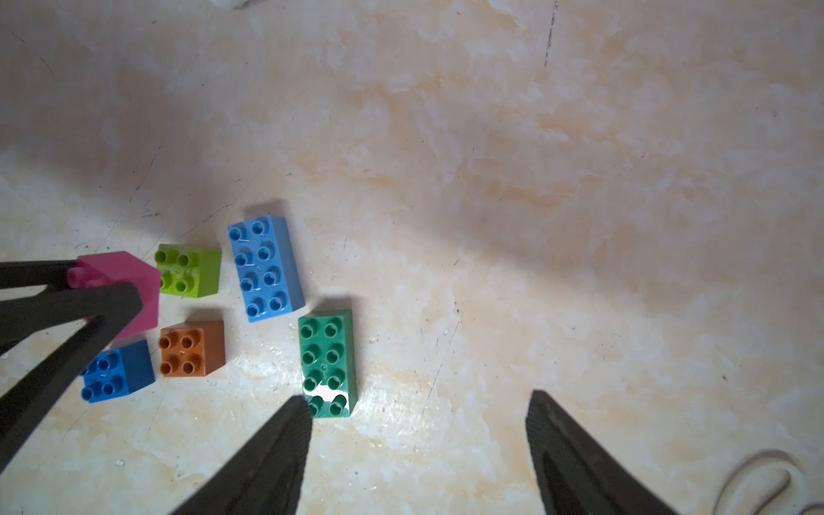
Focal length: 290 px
Could you work out how far sideways the hand needs to shift to line up with the lime green square brick at 187,265 (centimetres)? A rough figure will do.
16 centimeters to the left
What's the range from the camera to the lime green square brick at 187,265 (centimetres)? A rough figure will do.
20 centimeters
